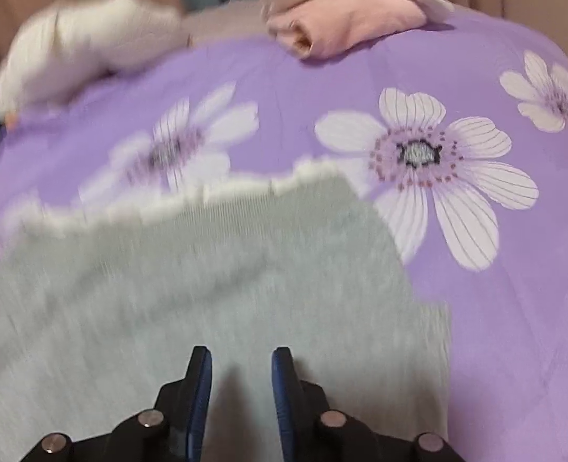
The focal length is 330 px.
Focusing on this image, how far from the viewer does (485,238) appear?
0.202 m

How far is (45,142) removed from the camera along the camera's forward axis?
507 millimetres

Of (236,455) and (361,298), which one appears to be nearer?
(236,455)

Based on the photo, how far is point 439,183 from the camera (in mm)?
247

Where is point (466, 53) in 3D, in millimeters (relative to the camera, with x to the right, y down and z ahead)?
(283, -279, 381)

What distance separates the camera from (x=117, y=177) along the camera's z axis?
0.368 m

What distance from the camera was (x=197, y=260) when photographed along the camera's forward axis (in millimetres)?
199

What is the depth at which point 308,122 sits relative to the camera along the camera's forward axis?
1.133ft

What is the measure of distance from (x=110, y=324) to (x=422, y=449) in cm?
18.6

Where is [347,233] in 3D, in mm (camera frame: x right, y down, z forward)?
(38, 1, 191)

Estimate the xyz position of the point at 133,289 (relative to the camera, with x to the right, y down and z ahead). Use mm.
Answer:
(-98, 37, 192)

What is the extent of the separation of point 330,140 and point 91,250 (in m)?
0.241

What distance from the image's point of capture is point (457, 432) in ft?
0.399

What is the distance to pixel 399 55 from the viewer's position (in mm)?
387

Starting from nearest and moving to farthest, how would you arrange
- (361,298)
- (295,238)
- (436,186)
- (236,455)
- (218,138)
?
(236,455) < (361,298) < (295,238) < (436,186) < (218,138)

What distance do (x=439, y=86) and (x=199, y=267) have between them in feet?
1.224

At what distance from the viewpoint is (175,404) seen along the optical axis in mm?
81

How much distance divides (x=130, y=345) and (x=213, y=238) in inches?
3.42

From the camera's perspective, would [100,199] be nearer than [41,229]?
No

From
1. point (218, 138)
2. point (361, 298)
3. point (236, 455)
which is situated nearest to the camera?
point (236, 455)

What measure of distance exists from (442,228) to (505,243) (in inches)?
2.00

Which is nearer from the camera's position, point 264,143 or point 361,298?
point 361,298

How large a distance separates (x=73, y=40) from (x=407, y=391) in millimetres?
640
